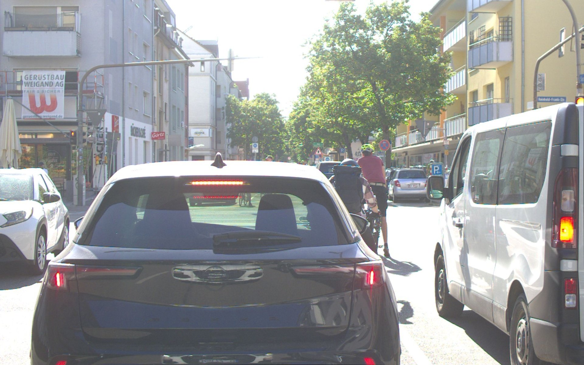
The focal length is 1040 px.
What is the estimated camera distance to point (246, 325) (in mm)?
4579

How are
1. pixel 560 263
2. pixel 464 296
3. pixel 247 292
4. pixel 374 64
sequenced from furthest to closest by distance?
1. pixel 374 64
2. pixel 464 296
3. pixel 560 263
4. pixel 247 292

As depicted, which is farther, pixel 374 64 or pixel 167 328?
pixel 374 64

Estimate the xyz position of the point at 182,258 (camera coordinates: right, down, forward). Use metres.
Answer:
(-0.49, 0.36, 4.76)

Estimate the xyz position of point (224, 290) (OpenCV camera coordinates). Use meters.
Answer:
(-0.29, 0.49, 4.64)

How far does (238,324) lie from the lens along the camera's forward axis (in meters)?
4.63

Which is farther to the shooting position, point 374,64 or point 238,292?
point 374,64

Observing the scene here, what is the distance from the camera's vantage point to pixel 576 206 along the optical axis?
6285 millimetres

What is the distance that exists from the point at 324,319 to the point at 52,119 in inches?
1681

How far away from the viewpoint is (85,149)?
4420 cm

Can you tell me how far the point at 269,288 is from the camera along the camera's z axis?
468 cm

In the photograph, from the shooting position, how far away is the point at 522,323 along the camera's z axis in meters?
7.42

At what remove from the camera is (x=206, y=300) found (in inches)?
178

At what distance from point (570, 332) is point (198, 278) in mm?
2726

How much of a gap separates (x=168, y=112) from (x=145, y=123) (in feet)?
34.3

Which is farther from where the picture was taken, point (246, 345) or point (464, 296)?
point (464, 296)

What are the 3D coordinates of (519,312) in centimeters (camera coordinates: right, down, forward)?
(164, 95, 746)

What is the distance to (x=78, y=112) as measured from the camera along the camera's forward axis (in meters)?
45.7

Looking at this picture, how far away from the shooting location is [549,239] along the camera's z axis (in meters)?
6.65

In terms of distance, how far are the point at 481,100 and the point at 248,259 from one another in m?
55.6

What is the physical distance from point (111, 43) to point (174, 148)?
20611 millimetres

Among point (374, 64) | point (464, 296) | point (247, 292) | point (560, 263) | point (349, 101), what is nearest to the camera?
point (247, 292)

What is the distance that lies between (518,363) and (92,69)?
41.4 meters
